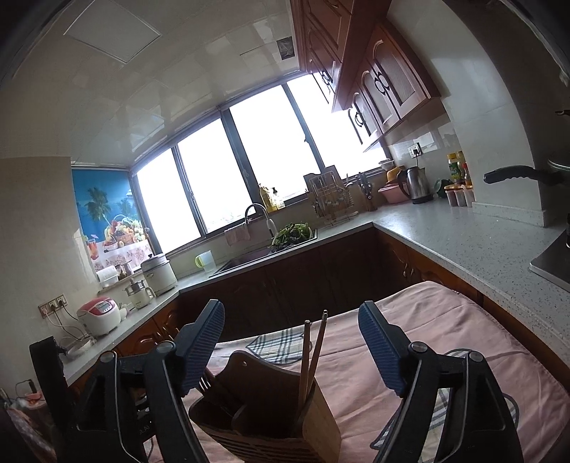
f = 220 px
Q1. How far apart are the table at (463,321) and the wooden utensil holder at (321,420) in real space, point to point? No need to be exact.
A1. 12 in

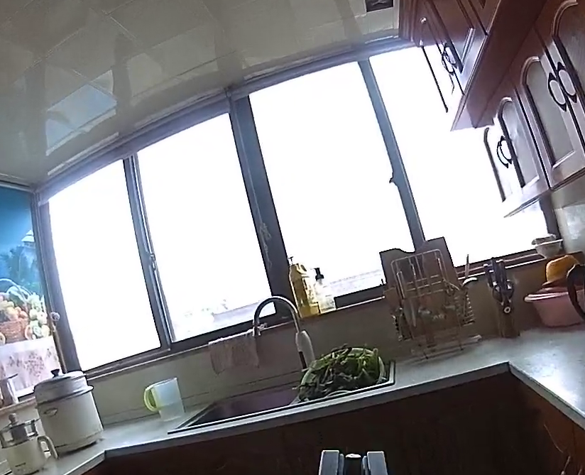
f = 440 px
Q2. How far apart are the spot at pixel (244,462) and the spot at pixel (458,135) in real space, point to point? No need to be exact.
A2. 67 in

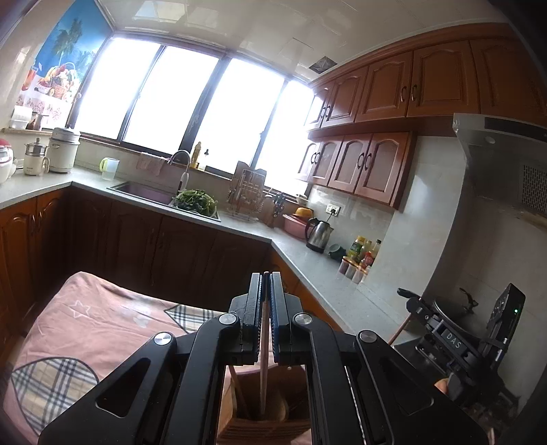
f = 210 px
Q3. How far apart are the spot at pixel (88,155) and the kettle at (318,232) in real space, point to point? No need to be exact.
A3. 83 in

